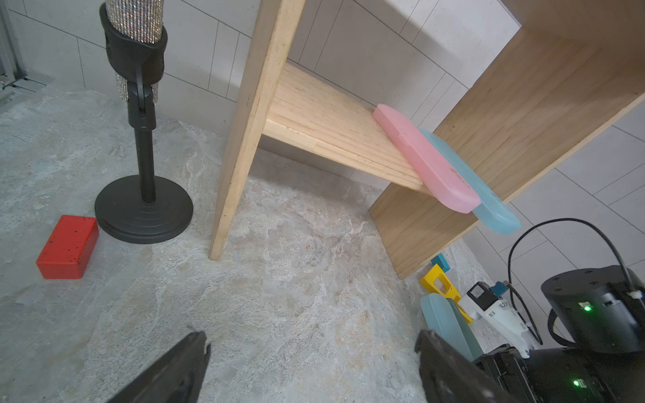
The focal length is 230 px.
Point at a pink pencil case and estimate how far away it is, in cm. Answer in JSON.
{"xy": [451, 189], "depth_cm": 26.5}
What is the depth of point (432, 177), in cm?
28.2
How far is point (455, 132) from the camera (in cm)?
42.9
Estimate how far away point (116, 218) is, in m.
0.277
